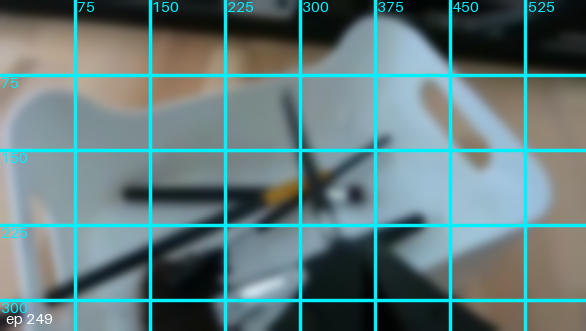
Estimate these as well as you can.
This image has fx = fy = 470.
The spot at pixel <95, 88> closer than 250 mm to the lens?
nope

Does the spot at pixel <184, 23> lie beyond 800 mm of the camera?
nope

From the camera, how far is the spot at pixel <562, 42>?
In this image, the depth of the spot at pixel <562, 42> is roughly 350 mm.

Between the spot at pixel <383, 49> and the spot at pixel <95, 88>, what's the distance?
The spot at pixel <383, 49> and the spot at pixel <95, 88> sit about 195 mm from each other.

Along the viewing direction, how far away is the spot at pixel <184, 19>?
The spot at pixel <184, 19> appears at a camera distance of 358 mm.

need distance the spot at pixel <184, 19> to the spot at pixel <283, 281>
A straight line from the spot at pixel <184, 19> to the spot at pixel <283, 281> would be 226 mm long.

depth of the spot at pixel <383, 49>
The spot at pixel <383, 49> has a depth from the camera of 255 mm.

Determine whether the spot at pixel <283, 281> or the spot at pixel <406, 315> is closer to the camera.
Measured from the camera, the closer of the spot at pixel <283, 281> and the spot at pixel <406, 315> is the spot at pixel <406, 315>.

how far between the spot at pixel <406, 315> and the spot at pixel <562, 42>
In the real scene, the spot at pixel <406, 315> and the spot at pixel <562, 42> are separated by 360 mm, point to point.

